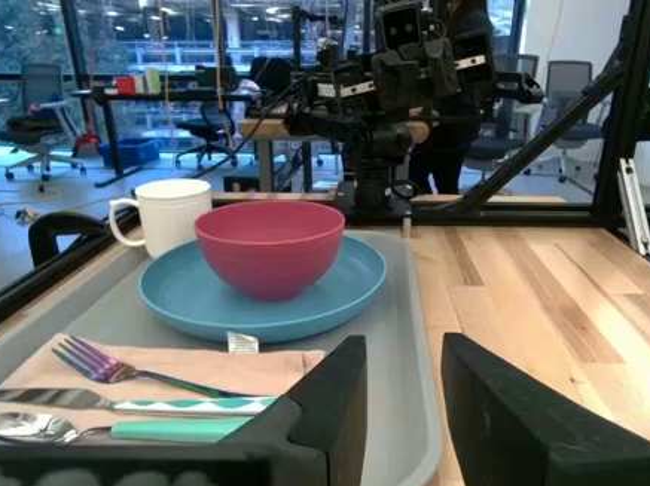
<question>Is the gripper going to be short of the deep pink bowl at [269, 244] even after moving 0.2 metres in the direction it points? (Y/N)</question>
<answer>Y</answer>
<question>Is the gripper going to be short of the round blue plate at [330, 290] even after moving 0.3 metres in the direction it points? (Y/N)</question>
<answer>Y</answer>
<question>Is the gripper going to be short of the patterned teal handle even after moving 0.09 metres in the direction it points? (Y/N)</question>
<answer>Y</answer>
<question>Is the gripper going to be short of the green-handled spoon even after moving 0.08 metres in the direction it points? (Y/N)</question>
<answer>Y</answer>
<question>Is the gripper going to be short of the tan napkin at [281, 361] even after moving 0.1 metres in the direction it points? (Y/N)</question>
<answer>Y</answer>
<question>Is the gripper going to be short of the bluish-purple fork even after moving 0.2 metres in the direction it points? (Y/N)</question>
<answer>Y</answer>
<question>What left-right shift would put the TCP in line with the round blue plate? Measure in metres.</question>
<answer>Left 0.048 metres</answer>
